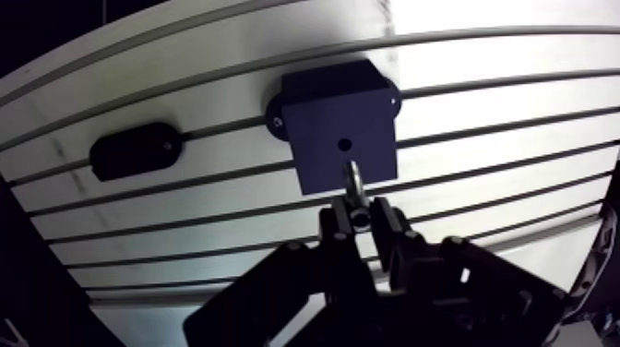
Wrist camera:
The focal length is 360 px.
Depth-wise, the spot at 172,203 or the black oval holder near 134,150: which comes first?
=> The black oval holder near 134,150.
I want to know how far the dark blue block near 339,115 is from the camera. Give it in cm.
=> 23.3 centimetres.
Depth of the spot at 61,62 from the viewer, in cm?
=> 26.8 centimetres.
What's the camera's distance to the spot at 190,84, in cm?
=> 29.5 centimetres.
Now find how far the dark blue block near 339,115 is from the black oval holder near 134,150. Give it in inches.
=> 7.7 inches.
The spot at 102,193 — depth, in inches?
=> 13.9 inches.
